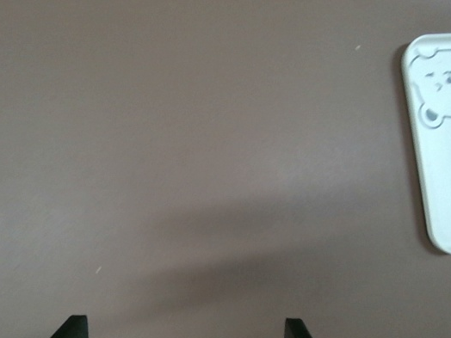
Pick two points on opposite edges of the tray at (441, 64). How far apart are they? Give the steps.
Actual size ≈ 26.6 cm
Edges: (441, 34), (441, 249)
Apparent size = 249 - 34 = 215 px
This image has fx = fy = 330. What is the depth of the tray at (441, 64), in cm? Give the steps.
Distance from the camera = focal length · actual size / apparent size = 330 · 26.6 / 215 = 40.8 cm
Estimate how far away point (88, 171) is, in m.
0.34
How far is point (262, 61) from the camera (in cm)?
37.6
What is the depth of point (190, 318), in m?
0.35
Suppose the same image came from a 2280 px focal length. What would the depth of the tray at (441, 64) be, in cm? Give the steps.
Distance from the camera = focal length · actual size / apparent size = 2280 · 26.6 / 215 = 282.1 cm
